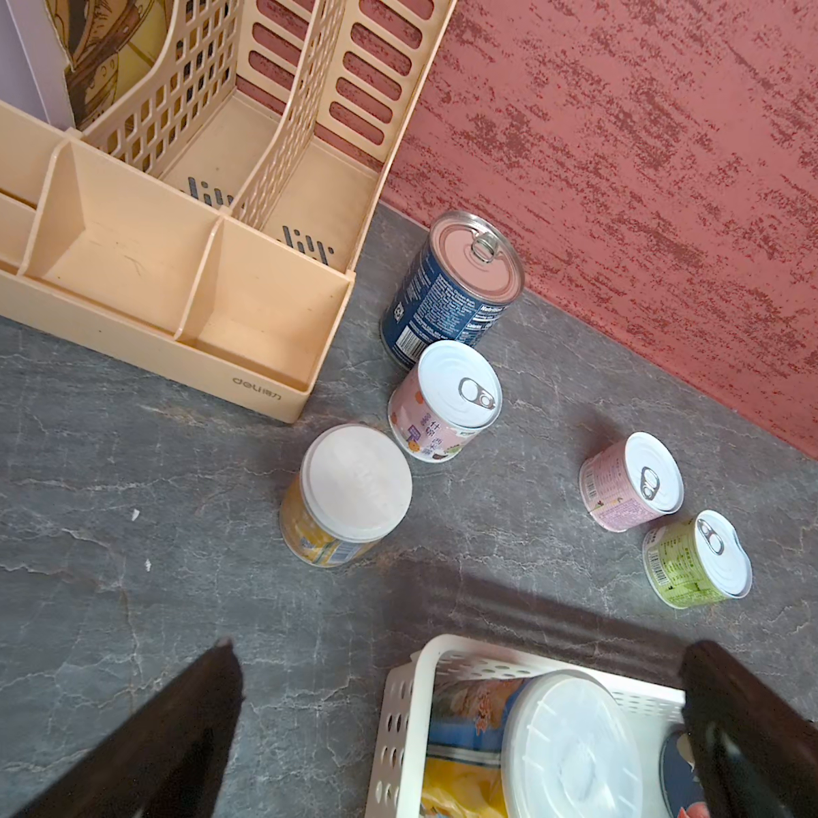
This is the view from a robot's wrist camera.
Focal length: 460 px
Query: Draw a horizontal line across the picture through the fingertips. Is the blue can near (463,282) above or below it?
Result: above
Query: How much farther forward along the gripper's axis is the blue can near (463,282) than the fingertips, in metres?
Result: 0.279 metres
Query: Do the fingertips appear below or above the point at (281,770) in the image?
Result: above
